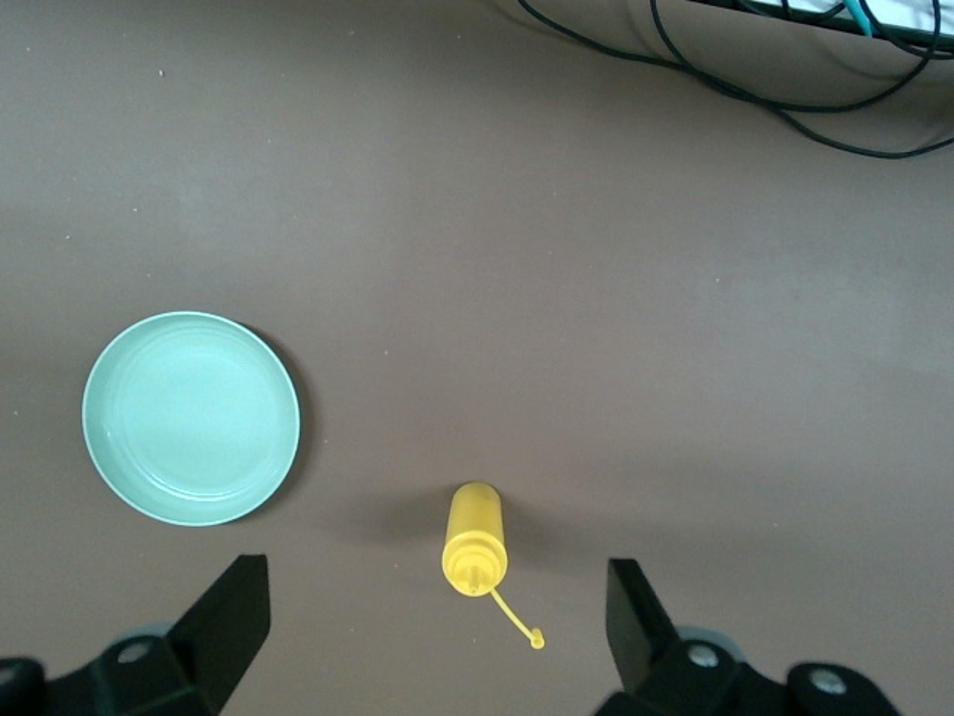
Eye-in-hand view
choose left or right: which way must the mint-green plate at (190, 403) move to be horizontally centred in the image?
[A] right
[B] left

A

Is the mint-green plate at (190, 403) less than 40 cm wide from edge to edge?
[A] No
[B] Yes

B

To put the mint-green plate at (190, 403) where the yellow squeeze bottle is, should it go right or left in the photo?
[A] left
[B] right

B

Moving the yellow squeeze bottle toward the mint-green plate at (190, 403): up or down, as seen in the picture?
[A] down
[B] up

B

